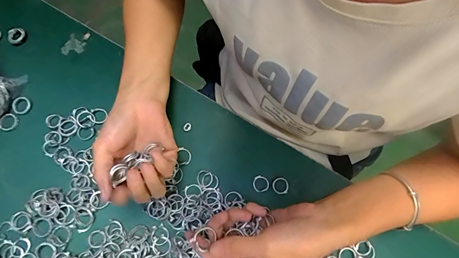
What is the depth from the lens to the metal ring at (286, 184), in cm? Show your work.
Edge pixels: (280, 177), (280, 194)
Physical size across the line of sight: about 2.2 cm
Size in pixels = 194 - 177 = 17 px
Focal length: about 280 px
Distance = focal length * physical size / size in pixels = 280 * 2.2 / 17 = 36.2 cm
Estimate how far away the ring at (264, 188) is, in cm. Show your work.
Edge pixels: (260, 175), (260, 192)
Physical size across the line of sight: about 2.2 cm
Size in pixels = 192 - 175 = 17 px
Distance = focal length * physical size / size in pixels = 280 * 2.2 / 17 = 36.2 cm
